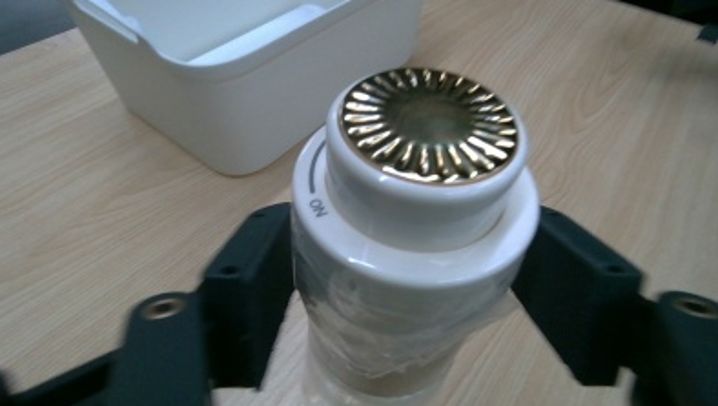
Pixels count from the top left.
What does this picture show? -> A white container with a shiny gold, ridged top stands between two dark gripper fingers on a wood-grain table, with an empty-looking white bin behind it.
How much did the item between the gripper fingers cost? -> Can't tell from the photo
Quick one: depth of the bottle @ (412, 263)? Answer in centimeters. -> The bottle @ (412, 263) sits about 6.9 centimetres away.
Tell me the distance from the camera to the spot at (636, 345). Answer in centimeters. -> Estimated at 6.9 centimetres.
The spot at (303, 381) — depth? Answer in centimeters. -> I'd say 19.9 centimetres.
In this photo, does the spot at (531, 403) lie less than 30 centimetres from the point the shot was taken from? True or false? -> true
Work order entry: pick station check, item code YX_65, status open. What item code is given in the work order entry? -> The item code is YX_65.
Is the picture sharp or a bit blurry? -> A bit blurry
